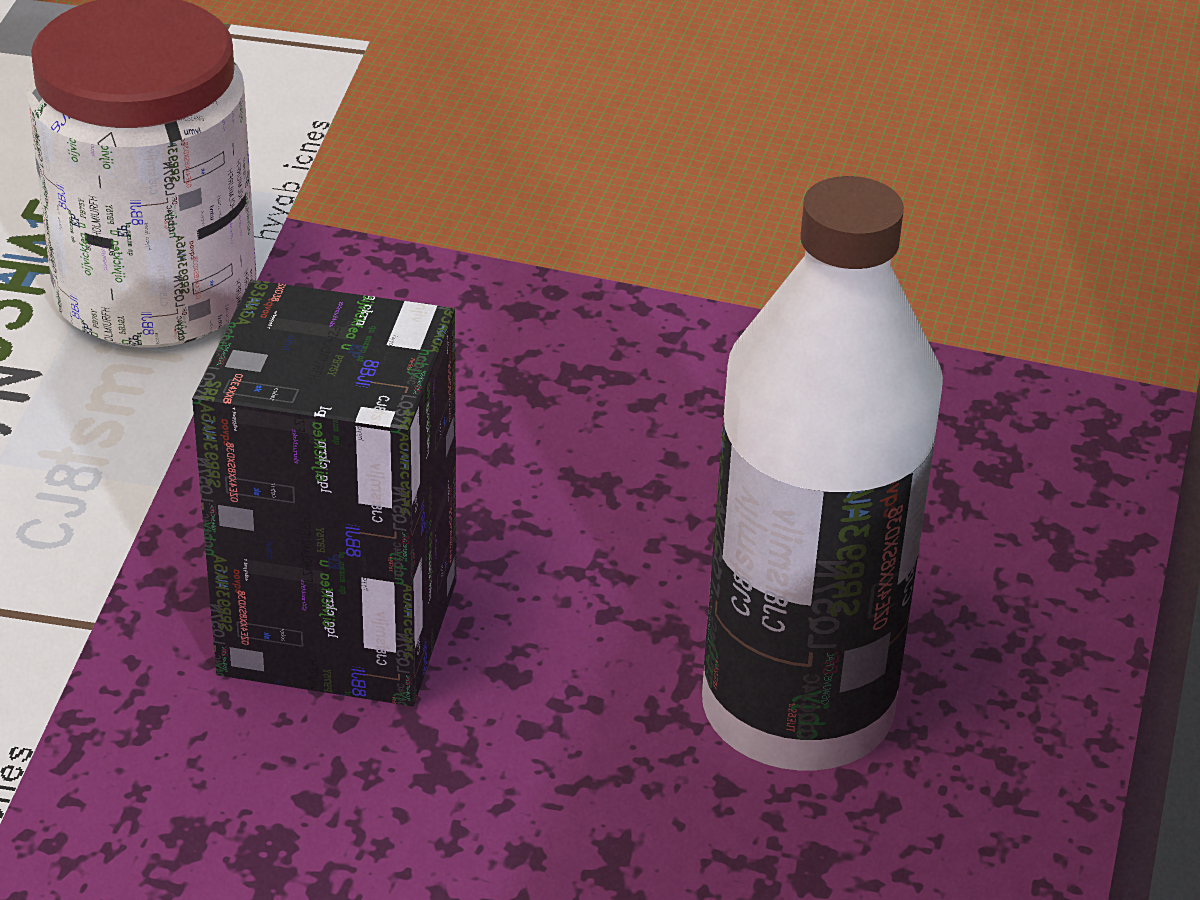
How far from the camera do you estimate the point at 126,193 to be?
1017 millimetres

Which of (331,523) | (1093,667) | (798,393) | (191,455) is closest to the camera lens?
(798,393)

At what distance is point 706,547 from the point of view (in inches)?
39.03

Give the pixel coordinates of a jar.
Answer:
(142,170)

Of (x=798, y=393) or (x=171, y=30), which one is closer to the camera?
(x=798, y=393)

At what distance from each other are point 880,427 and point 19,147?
0.517 meters

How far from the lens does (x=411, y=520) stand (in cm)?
87.0

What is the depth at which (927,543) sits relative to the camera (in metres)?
0.997

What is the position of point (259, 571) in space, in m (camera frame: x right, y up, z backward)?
(-0.114, -0.041, -0.895)

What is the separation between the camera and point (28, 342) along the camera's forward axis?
1073 mm

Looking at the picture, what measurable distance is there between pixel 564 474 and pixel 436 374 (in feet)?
0.506

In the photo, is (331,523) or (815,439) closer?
(815,439)

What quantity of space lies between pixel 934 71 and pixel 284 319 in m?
1.776

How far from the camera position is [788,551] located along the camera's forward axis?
0.845 m

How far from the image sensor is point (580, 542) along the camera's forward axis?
0.991m

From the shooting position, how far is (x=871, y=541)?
0.842 meters

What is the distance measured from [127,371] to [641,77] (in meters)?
1.543

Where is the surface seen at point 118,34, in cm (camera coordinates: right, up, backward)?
(-18.6, 16.0, -102.7)
